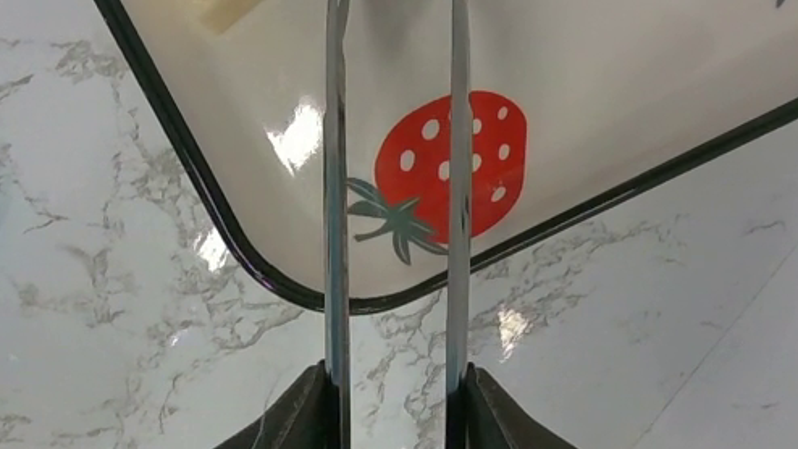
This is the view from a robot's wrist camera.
Query: Is the tray at pixel 650,36 less than 0.3 meters away from the gripper tips or not? Write 1 for yes and 0 for no.
Result: 1
